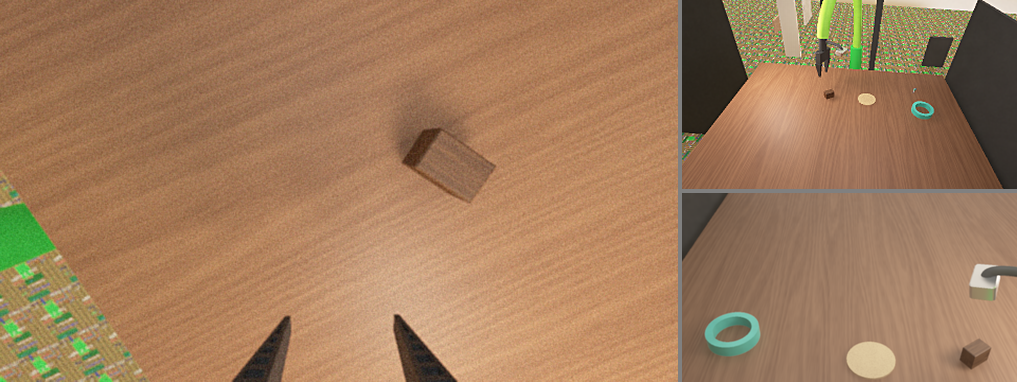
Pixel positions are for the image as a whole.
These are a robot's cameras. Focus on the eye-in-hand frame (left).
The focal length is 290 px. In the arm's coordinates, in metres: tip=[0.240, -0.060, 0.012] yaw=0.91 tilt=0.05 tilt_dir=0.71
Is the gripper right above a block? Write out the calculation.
Block: at (448, 163)
Going straight down, the gripper lands at: (337, 272)
Offset right in the picture ~ 0.071 m
Offset up in the picture ~ 0.088 m
Picture right, in the arm's axes = (cos(yaw), sin(yaw)) = (cos(0.91), sin(0.91)) = (0.614, 0.790)
Picture up, in the arm's axes = (-sin(yaw), cos(yaw)) = (-0.790, 0.614)
Move = offset right * picture right + offset up * picture up = 0.071 * (0.614, 0.790) + 0.088 * (-0.790, 0.614) = (-0.026, 0.110) m
Goal = tip + move = (0.240, -0.060) + (-0.026, 0.110) = (0.214, 0.050) m
Distance to move = sqrt((-0.026)**2 + 0.110**2) = 0.113 m
Lined up (within 0.02 m)? 0.113 >= 0.02, so no
